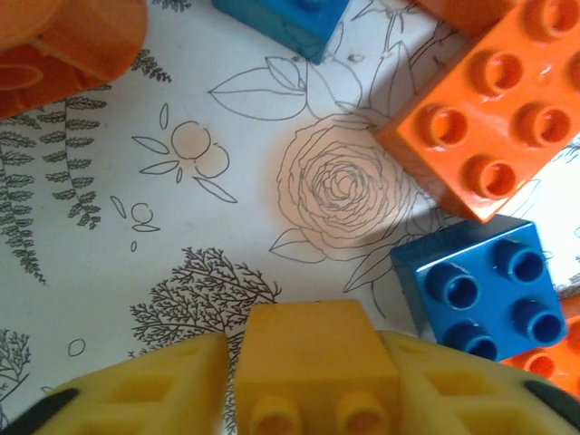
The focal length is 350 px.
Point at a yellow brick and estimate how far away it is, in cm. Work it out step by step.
Position in the image: (317, 372)
Endpoints: (237, 367), (394, 367)
Span in pixels = 394 - 237 = 157 px
Physical span ≈ 3.1 cm
Depth = focal length × physical span / span in pixels = 350 × 3.1 / 157 = 6.9 cm
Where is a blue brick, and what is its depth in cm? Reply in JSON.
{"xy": [476, 281], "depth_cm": 8.0}
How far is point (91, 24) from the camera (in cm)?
7.2
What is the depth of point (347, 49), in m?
0.094
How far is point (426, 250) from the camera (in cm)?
9.2
